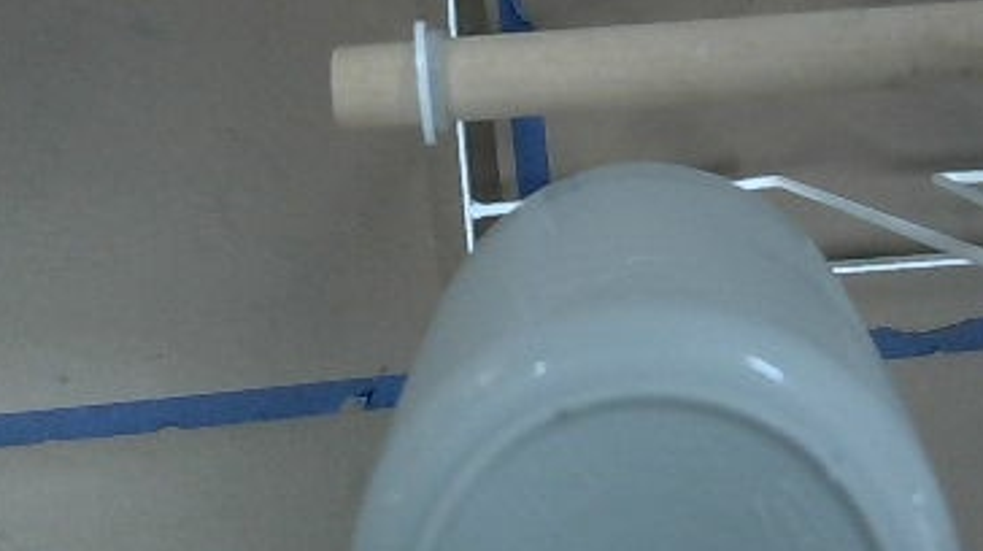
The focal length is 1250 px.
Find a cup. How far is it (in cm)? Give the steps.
Position in the image: (654, 549)
Edge pixels: (365, 491), (941, 491)
Apparent size = 941 - 365 = 576 px
True size ~ 5.9 cm
Distance = focal length * true size / apparent size = 1250 * 5.9 / 576 = 12.8 cm
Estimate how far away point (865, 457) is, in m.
0.125
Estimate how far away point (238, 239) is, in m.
0.371
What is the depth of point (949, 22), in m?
0.198
